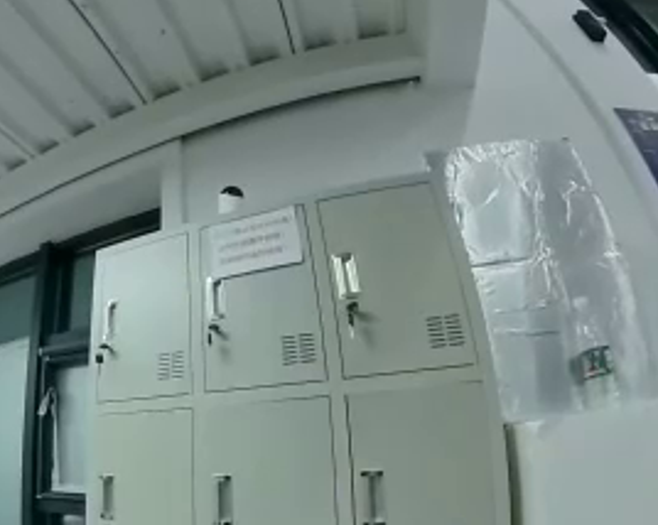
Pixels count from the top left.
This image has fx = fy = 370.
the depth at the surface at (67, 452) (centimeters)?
134
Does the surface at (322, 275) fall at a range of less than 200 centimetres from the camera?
Yes
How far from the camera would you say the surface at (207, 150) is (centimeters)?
169
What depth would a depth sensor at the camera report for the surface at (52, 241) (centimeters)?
189
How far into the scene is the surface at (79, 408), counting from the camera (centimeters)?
145
